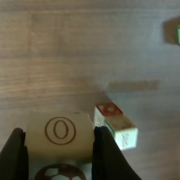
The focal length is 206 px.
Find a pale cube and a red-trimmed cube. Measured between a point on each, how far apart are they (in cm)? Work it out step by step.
Pale cube: at (60, 133), depth ≈ 8.6 cm
Red-trimmed cube: at (109, 109), depth ≈ 27.9 cm
Gap across the image ≈ 7.3 cm
Depth gap = 27.9 - 8.6 = 19.3 cm
Straight-line distance = √(gap across the image² + depth gap²) = √(7.3² + 19.3²) = 20.6 cm
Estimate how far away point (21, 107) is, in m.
0.263
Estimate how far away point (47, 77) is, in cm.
25.8
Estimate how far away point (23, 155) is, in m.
0.078
